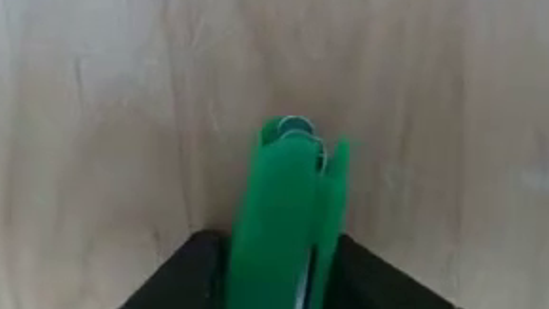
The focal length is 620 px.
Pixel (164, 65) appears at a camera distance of ninety-one millimetres.
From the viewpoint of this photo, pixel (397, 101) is ninety-seven millimetres away.
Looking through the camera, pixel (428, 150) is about one hundred millimetres away.
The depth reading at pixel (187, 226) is one hundred millimetres.
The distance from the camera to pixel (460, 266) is one hundred seven millimetres.
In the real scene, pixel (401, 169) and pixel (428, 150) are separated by five millimetres, point to point.
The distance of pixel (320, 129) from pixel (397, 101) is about thirteen millimetres.
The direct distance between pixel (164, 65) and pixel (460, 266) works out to fifty-nine millimetres.
